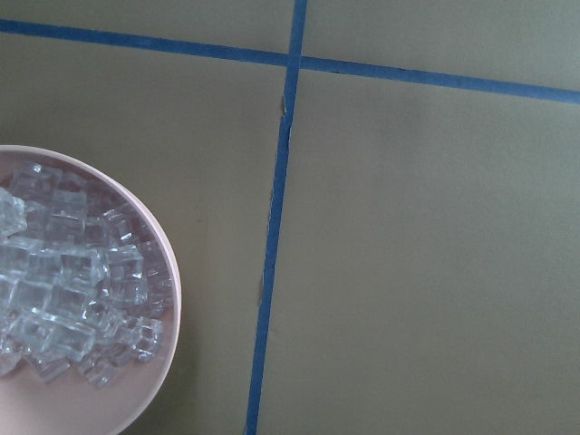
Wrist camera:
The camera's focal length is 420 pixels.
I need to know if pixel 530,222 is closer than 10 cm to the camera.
No
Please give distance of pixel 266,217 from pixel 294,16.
About 16.5 cm
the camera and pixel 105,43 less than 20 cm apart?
No
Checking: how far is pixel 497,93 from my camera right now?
About 34.8 cm
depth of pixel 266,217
About 35.2 cm
